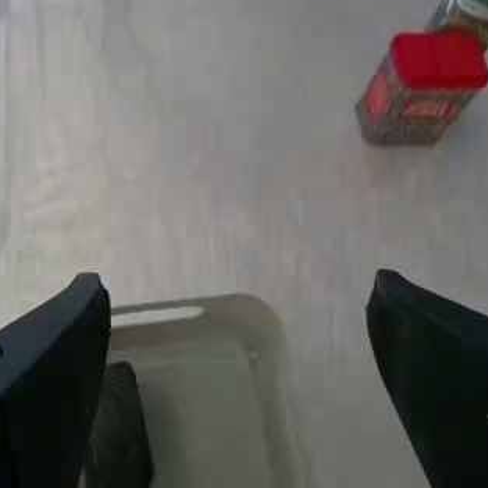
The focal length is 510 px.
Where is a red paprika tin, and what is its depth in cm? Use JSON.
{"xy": [430, 75], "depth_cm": 34.8}
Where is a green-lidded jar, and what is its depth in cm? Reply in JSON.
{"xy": [484, 0], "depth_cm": 35.2}
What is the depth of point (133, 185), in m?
0.384
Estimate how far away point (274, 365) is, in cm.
30.2
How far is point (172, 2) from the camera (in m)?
0.470
